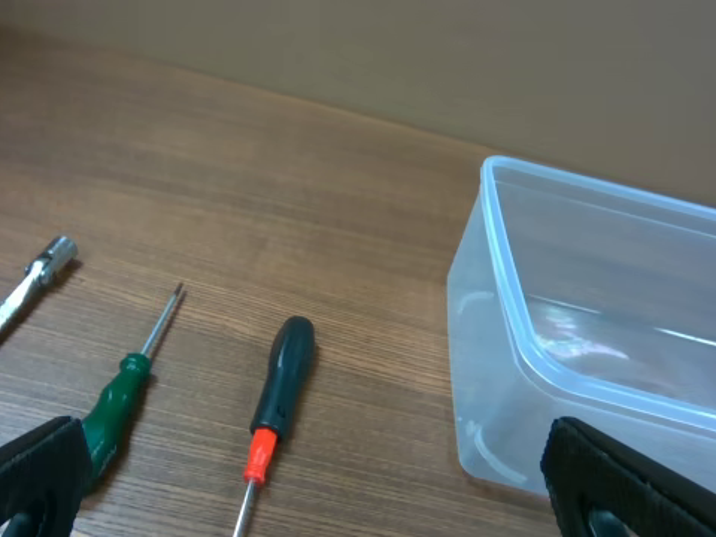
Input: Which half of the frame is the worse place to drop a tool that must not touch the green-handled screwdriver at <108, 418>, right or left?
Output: Left
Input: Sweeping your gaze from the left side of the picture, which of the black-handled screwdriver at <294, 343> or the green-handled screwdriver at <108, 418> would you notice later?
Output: The black-handled screwdriver
